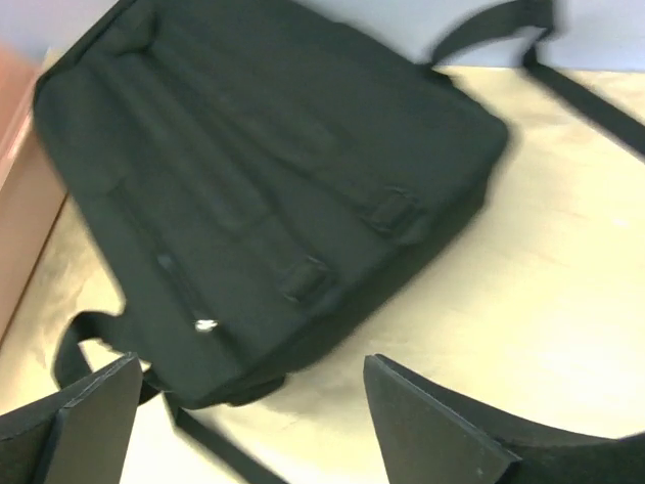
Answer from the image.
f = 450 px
### What's the forward offset of the zip at pixel (198, 314) from the fingertips along the tool axis?
That'd be 12.1 centimeters.

### How far forward of the tool tip is the bag at pixel (274, 156), along the tool axis?
Around 22.1 centimeters to go.

### How big is the gap between the gripper tips and the black webbing strap at pixel (496, 23)?
33.8 centimeters in a straight line.

### Say whether the zip at pixel (198, 314) is left of the gripper. Write 1 for yes and 0 for no.
1

### Is the bag at pixel (274, 156) leftward or rightward of the gripper?
Right, no doubt.

